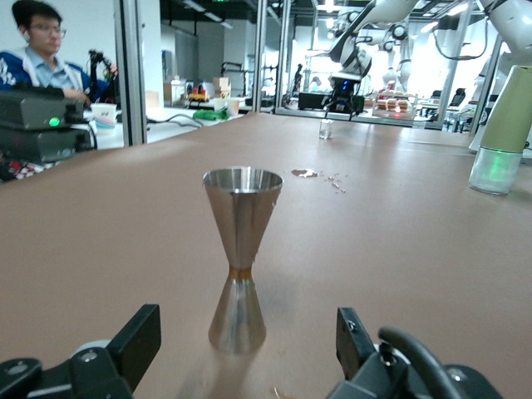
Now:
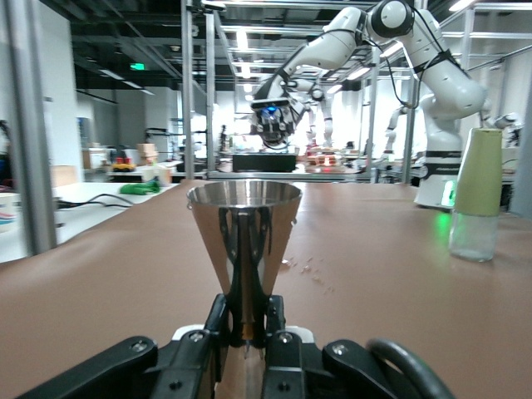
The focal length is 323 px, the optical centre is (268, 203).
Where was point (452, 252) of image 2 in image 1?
[471, 184]
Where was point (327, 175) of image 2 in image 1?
[394, 121]
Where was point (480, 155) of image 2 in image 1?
[515, 92]
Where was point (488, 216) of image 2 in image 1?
[511, 152]
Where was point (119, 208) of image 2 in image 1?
[191, 127]
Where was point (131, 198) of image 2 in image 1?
[202, 121]
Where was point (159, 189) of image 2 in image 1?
[226, 117]
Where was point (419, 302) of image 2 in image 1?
[412, 208]
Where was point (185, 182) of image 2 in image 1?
[251, 114]
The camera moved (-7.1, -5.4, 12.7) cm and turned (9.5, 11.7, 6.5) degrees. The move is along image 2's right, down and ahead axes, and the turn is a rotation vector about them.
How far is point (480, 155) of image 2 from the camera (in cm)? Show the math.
Same point in image 1: (515, 92)
Lens distortion: small
With the camera's turn undone = (515, 92) rotated by (-9.5, -11.7, -6.5) degrees = (407, 139)
Shift in x = 407 − 480 = -73 px
Pixels from centre = 407 − 268 = 139 px
Depth = (focal length × move right − pixels from centre × move ahead) ÷ shift = (323 × (-7.1) − 139 × 12.7) ÷ (-73) = (-2293.3 − 1765.3) ÷ (-73) = -4058.6 ÷ (-73) = 55.6 cm
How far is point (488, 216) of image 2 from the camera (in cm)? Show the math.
Same point in image 1: (511, 152)
Lens distortion: small
With the camera's turn undone = (511, 152) rotated by (-9.5, -11.7, -6.5) degrees = (414, 189)
Shift in x = 414 − 488 = -74 px
Pixels from centre = 414 − 268 = 146 px
Depth = (focal length × move right − pixels from centre × move ahead) ÷ shift = (323 × (-7.1) − 146 × 12.7) ÷ (-74) = (-2293.3 − 1854.2) ÷ (-74) = -4147.5 ÷ (-74) = 56.0 cm
